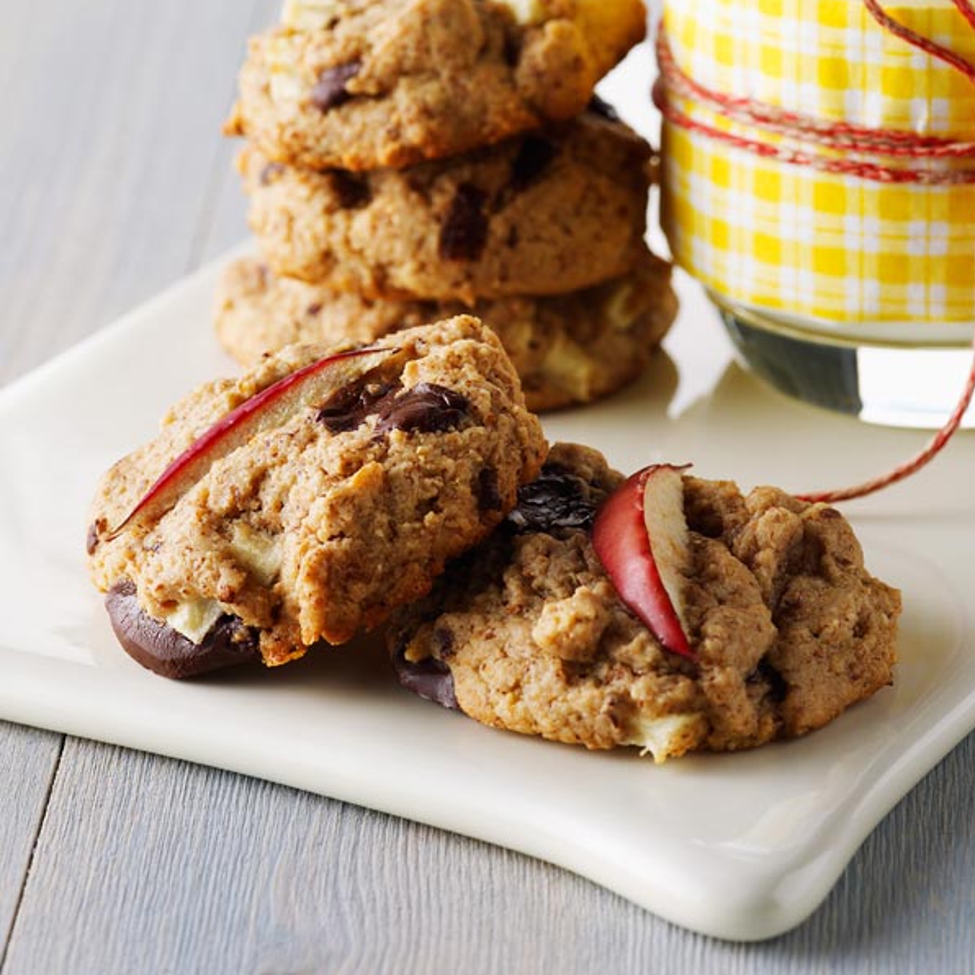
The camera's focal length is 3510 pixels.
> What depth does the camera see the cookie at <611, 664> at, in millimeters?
It's 390 millimeters away.
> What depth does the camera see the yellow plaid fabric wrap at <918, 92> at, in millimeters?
It's 441 millimeters away.
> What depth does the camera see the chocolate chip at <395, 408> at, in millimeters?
It's 403 millimeters away.
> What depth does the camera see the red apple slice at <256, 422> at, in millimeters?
It's 408 millimeters away.
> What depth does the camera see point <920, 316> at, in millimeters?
It's 451 millimeters away.
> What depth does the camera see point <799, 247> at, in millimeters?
It's 454 millimeters away.
